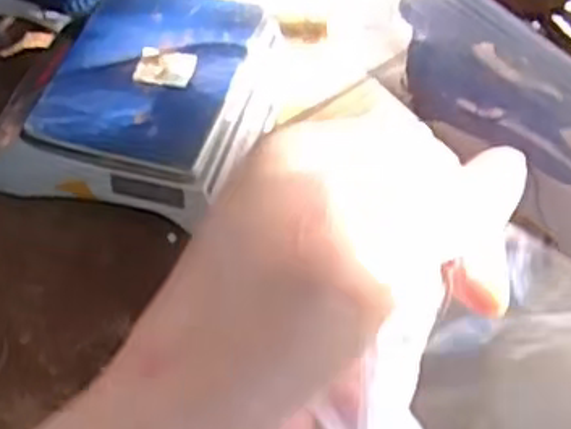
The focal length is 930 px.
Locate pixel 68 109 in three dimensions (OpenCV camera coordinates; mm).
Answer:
(-224, -109, 950)

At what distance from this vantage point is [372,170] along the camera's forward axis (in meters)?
0.239

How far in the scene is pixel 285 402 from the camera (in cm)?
20.8

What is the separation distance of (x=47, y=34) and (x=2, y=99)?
0.448 feet

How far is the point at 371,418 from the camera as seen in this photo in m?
0.239

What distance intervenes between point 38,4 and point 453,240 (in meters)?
1.020

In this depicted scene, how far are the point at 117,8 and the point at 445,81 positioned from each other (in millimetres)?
471

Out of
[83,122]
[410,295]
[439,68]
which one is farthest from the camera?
[83,122]

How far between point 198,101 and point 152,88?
0.050 meters

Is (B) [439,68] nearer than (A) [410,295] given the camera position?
No

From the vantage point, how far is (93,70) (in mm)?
975

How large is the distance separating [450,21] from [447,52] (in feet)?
0.077

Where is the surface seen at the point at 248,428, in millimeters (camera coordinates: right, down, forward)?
(-8, 48, 208)

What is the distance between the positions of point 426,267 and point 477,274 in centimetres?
1.3

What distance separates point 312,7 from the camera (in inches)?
48.64

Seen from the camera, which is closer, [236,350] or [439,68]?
[236,350]

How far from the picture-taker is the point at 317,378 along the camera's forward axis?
0.680 ft

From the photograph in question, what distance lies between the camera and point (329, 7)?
4.041 feet

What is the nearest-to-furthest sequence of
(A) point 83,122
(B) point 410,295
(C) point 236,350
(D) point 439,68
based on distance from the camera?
1. (C) point 236,350
2. (B) point 410,295
3. (D) point 439,68
4. (A) point 83,122

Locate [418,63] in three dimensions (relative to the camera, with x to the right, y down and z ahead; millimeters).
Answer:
(100, -114, 740)

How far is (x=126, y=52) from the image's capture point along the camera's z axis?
39.29 inches

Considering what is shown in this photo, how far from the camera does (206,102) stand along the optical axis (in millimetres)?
973
